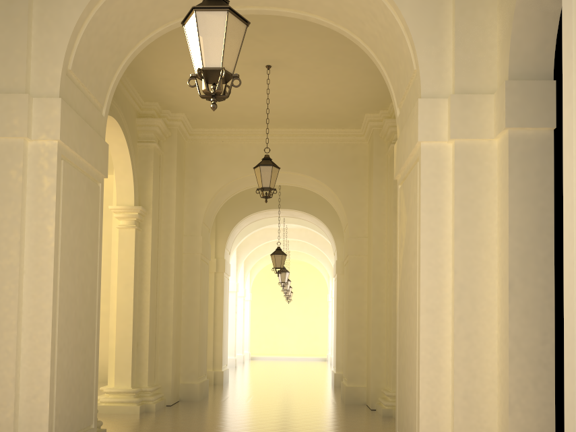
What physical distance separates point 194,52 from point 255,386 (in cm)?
1464

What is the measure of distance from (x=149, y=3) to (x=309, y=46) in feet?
13.6

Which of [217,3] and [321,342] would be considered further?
[321,342]

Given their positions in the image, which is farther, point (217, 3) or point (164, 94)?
point (164, 94)

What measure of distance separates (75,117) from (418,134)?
11.7 ft

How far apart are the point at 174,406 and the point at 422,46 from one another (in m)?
9.62

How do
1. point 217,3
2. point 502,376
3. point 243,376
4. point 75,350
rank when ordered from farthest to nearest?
point 243,376 > point 75,350 > point 502,376 > point 217,3

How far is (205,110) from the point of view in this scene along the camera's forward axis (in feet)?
44.6

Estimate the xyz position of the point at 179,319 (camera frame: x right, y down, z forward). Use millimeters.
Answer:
(-2584, 2438, 13817)

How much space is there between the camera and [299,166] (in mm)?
14747

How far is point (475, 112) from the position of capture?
586 centimetres

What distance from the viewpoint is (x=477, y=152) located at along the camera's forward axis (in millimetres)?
5826

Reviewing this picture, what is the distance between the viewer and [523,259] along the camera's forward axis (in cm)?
532

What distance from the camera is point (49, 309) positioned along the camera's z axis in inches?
225

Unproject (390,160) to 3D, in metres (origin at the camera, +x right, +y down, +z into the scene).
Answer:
(2.25, -1.19, 13.38)

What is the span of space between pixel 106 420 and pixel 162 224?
186 inches

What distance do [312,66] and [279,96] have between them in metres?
1.52

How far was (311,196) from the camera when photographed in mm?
19210

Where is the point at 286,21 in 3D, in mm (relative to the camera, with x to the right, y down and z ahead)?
(-26, -3027, 9874)

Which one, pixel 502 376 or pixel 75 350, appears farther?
pixel 75 350

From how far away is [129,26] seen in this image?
7.17 meters

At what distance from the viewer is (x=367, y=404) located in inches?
524

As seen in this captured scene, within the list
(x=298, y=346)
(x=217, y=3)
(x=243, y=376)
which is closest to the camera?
(x=217, y=3)
